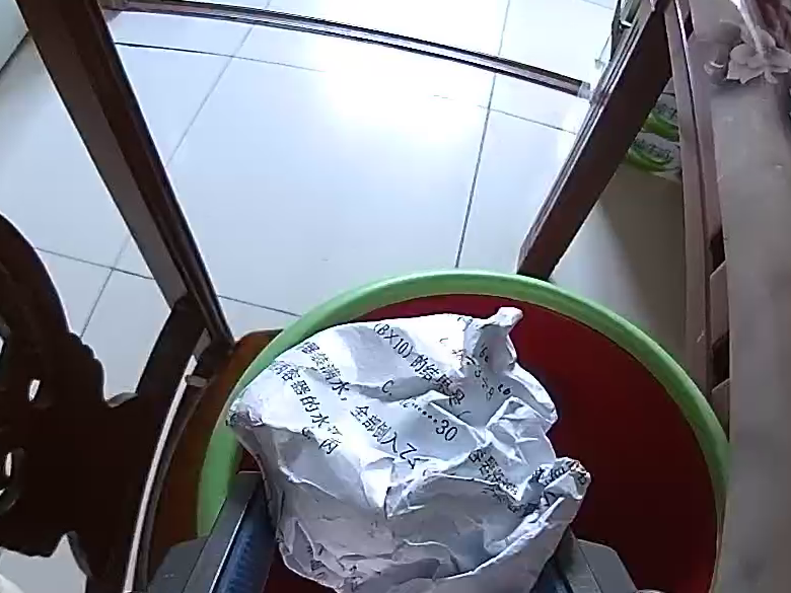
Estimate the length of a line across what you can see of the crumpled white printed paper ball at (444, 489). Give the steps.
Real size ≈ 4.9 cm
Edge pixels: (283, 557), (552, 445)
Apparent size = √((552 - 283)² + (557 - 445)²) = 291 px
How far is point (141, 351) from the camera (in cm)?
97.8
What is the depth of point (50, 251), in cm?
103.6
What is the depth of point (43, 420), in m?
0.297
